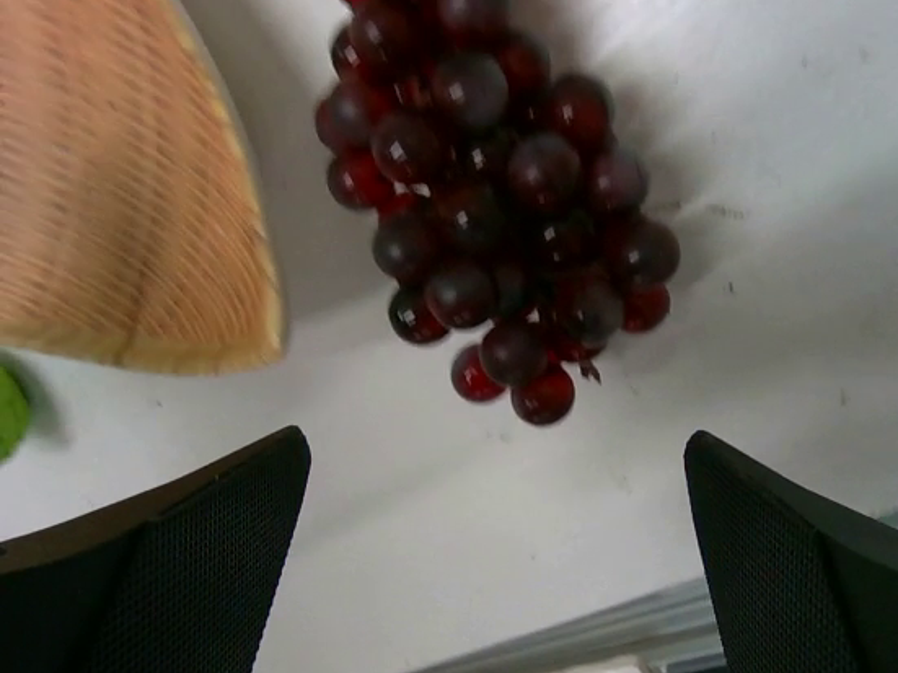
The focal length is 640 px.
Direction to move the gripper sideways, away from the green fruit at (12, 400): right.
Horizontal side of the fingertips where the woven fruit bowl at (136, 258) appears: left
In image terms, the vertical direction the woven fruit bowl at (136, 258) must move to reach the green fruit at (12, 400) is down.
